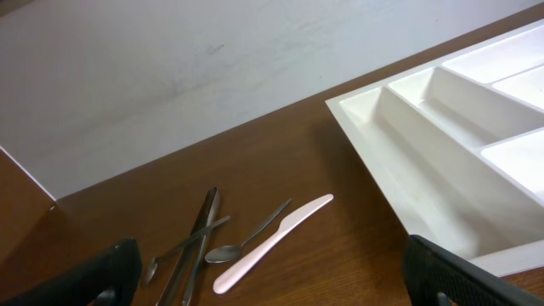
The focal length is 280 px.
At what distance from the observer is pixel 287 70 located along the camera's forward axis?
1.926 ft

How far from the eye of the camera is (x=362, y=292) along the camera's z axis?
23.9 centimetres

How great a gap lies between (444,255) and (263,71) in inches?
21.66

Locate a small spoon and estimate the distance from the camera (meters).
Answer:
(226, 252), 0.332 meters

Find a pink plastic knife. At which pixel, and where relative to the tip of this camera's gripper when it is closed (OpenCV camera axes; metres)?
(271, 242), offset (-0.001, 0.068, 0.220)

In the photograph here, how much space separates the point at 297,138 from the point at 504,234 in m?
0.319

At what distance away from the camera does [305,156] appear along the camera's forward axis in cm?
43.9

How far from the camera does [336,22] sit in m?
0.552

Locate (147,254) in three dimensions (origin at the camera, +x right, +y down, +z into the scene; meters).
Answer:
(-0.175, 0.140, 0.382)

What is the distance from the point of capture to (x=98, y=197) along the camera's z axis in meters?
0.592

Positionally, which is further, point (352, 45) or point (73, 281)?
point (352, 45)

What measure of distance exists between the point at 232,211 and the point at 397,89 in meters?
0.311

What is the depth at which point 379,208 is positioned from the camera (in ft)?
1.003

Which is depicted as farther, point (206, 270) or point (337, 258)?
point (206, 270)

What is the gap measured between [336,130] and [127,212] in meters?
0.398

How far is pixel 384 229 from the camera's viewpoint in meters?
0.283

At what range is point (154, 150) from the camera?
0.640 m

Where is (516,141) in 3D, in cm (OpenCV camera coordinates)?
(22.4, -1.1, 25.2)

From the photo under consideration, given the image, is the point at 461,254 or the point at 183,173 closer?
the point at 461,254
